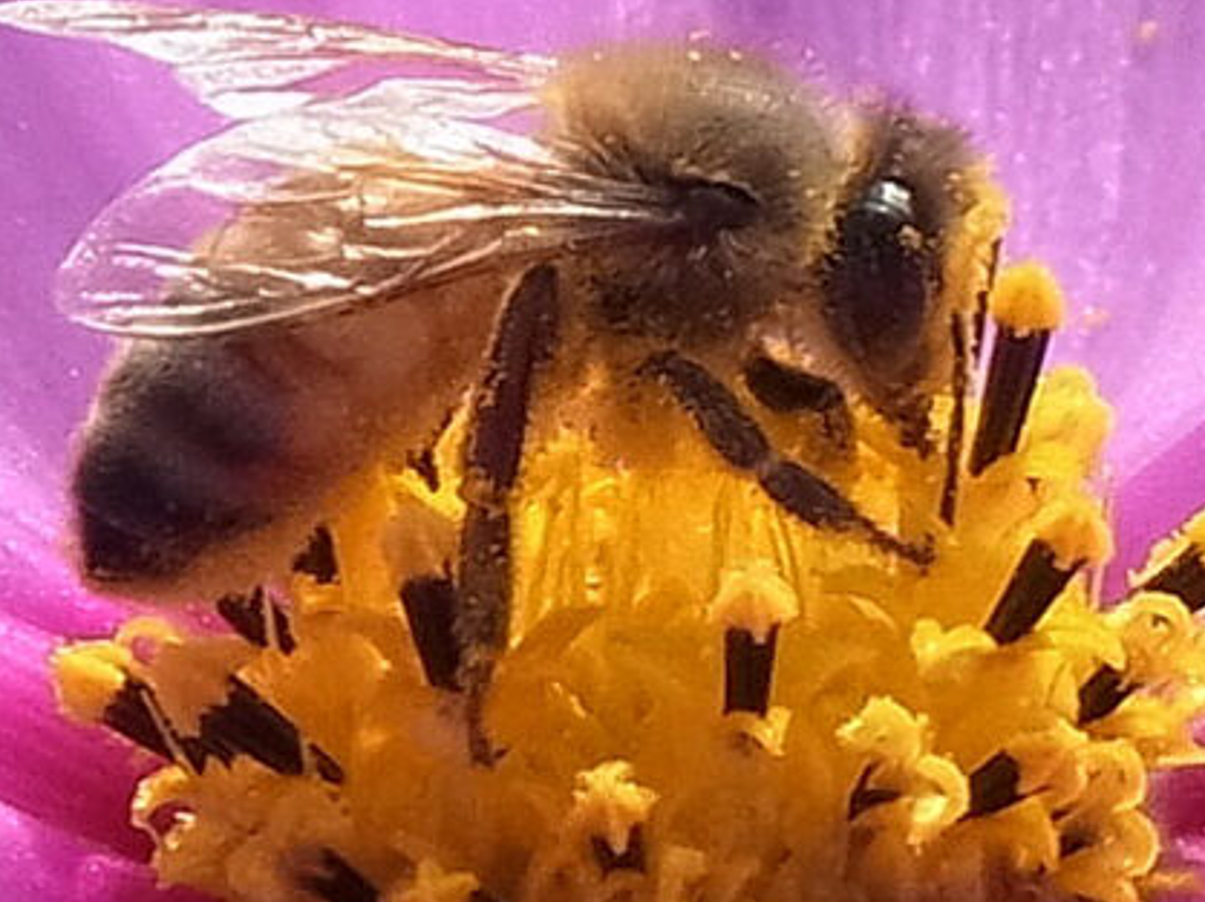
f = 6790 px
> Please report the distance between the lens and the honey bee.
3.3 inches.
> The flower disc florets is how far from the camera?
3.3 inches.
